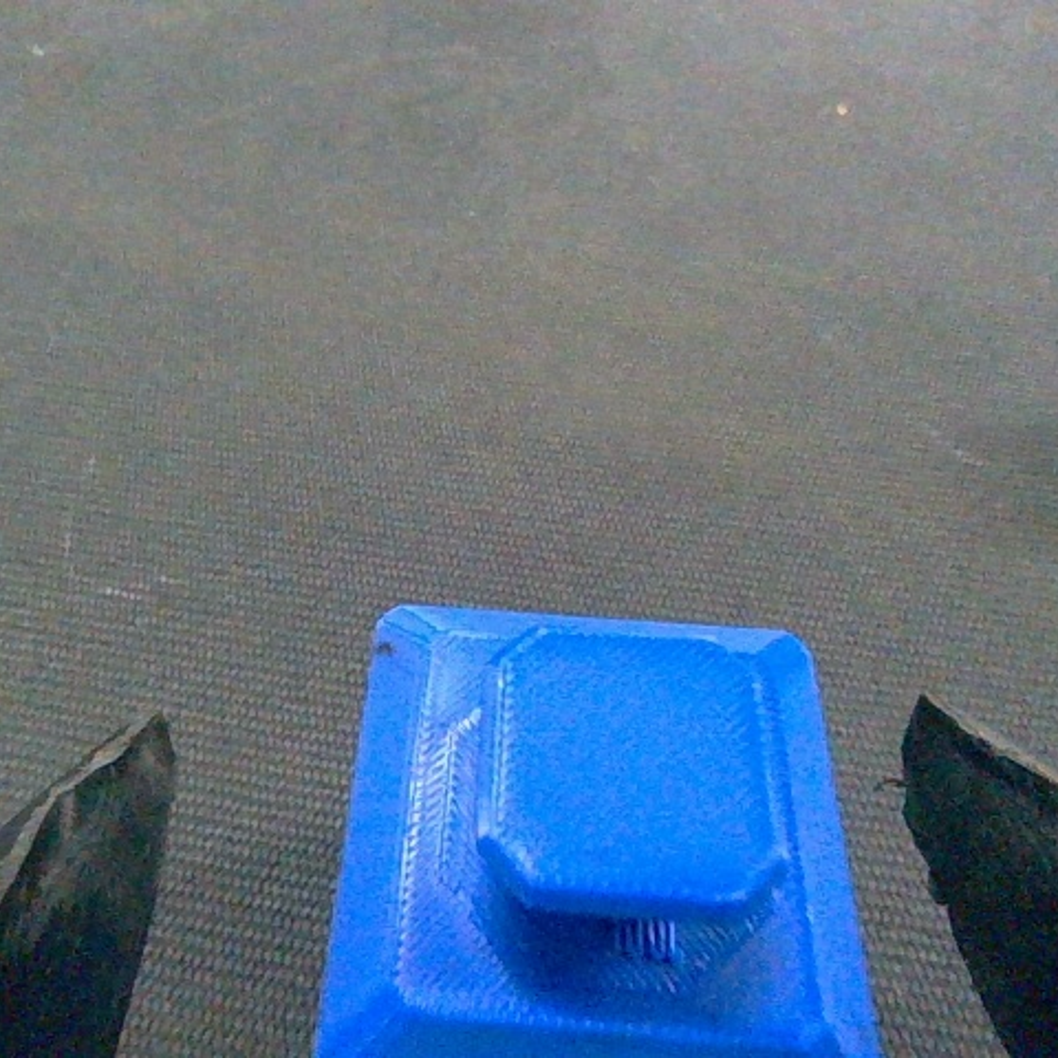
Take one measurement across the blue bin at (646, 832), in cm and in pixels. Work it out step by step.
True span ≈ 4.1 cm
Edges: (349, 832), (840, 832)
Span in the image = 840 − 349 = 491 px
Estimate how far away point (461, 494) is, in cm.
19.4
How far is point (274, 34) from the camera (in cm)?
33.5
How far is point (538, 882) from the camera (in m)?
0.062
